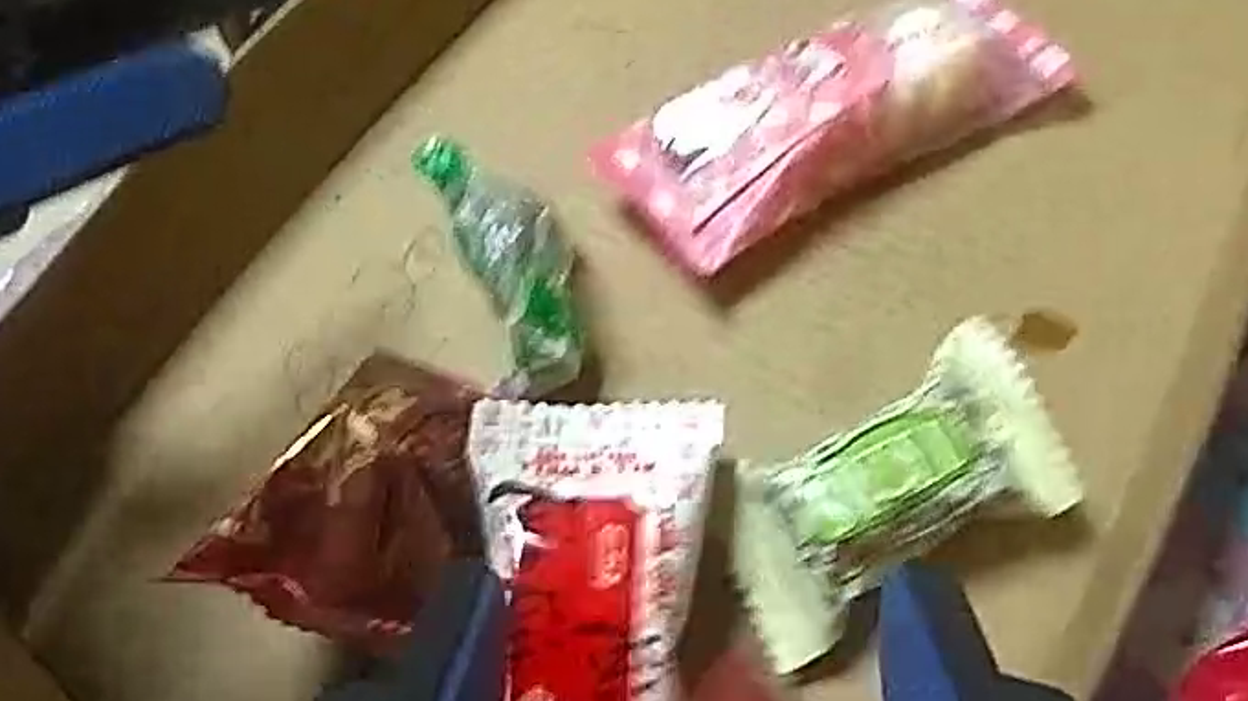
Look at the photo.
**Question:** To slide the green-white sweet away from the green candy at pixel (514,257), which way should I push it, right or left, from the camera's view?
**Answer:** right

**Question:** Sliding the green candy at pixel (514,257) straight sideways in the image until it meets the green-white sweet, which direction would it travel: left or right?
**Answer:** right

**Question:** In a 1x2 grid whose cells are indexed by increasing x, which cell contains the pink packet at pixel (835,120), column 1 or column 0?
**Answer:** column 1

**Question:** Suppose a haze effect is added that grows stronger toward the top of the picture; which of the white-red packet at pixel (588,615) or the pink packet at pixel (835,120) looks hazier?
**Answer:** the pink packet

